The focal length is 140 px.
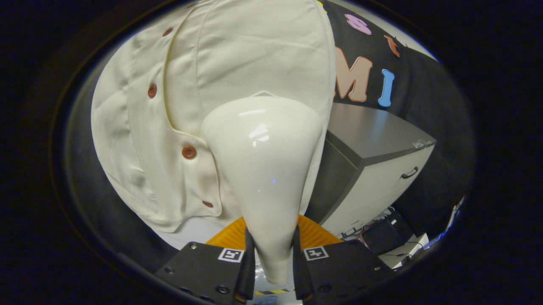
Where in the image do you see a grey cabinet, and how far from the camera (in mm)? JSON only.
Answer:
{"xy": [373, 169], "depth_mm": 161}

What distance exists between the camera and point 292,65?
0.098 m

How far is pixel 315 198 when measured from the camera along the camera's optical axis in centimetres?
22.4

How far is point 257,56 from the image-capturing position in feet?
0.290

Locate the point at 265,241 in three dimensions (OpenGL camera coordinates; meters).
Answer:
(-0.008, -0.077, -0.092)

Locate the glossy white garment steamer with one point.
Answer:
(265, 169)

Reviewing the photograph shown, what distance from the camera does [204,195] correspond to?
0.151 m

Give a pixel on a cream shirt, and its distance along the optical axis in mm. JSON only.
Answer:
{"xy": [221, 84], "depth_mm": 98}

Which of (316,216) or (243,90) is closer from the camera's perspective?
(243,90)

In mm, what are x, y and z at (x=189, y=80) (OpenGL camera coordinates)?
(-77, 80, -88)

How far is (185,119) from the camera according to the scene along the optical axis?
10.7cm

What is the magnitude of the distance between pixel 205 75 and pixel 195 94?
2.2 cm

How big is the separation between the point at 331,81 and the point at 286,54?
0.194 ft

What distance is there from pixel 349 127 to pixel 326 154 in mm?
81

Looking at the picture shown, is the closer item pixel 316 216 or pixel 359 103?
pixel 316 216

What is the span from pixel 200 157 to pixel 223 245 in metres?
0.098

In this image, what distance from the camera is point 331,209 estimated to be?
20.0 cm

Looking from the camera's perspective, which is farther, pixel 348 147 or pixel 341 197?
pixel 341 197

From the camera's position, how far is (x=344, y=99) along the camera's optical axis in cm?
54.1

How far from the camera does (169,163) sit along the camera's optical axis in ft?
0.402
